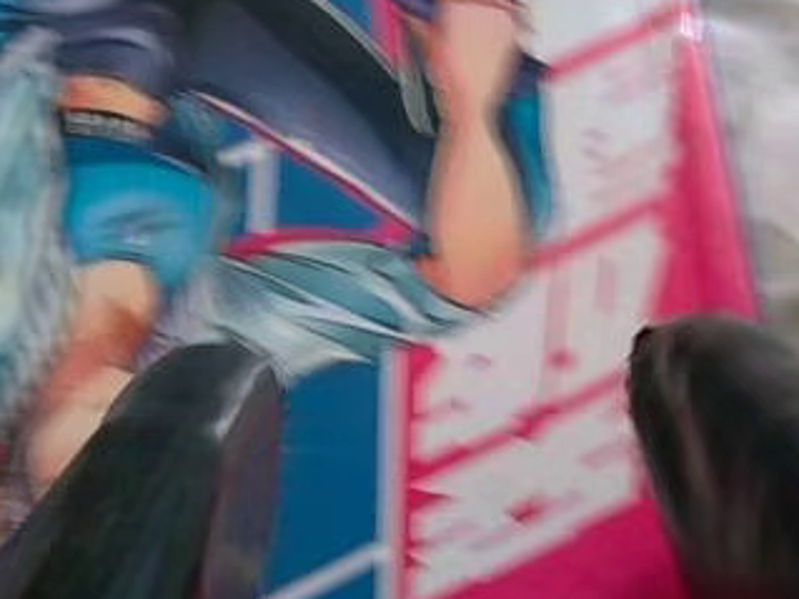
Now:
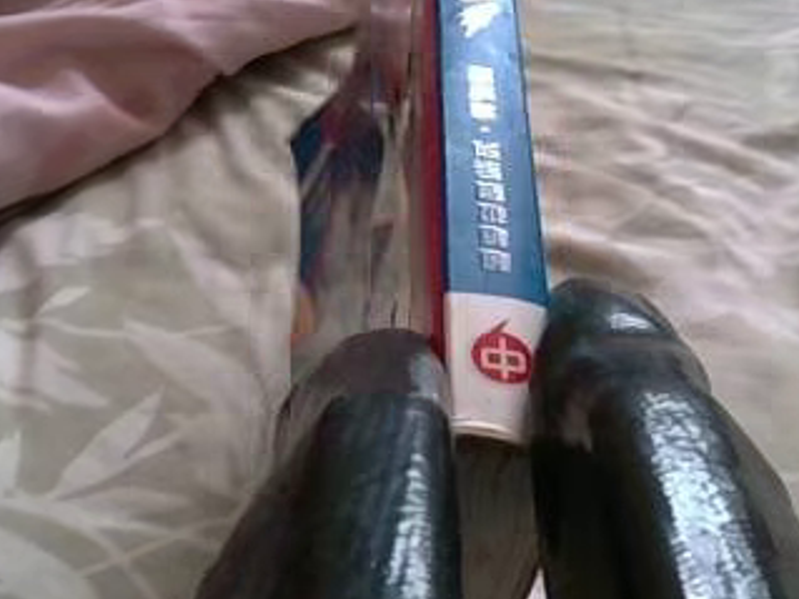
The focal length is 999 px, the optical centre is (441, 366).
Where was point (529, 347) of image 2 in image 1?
moved
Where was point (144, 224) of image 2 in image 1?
out of view
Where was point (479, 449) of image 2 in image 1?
moved
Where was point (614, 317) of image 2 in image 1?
on the gripper
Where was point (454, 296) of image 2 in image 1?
moved
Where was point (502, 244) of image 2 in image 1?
moved
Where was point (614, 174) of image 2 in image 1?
out of view
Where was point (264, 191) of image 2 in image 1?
out of view
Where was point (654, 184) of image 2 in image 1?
out of view
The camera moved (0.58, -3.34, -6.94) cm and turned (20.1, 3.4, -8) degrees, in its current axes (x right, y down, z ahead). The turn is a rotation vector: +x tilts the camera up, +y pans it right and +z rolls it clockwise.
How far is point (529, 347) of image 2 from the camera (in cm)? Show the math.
Match in image 1: it moved, so can't triangulate
Depth ≈ 9.8 cm
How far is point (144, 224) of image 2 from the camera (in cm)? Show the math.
Match in image 1: out of view, so can't triangulate
Depth ≈ 34.7 cm
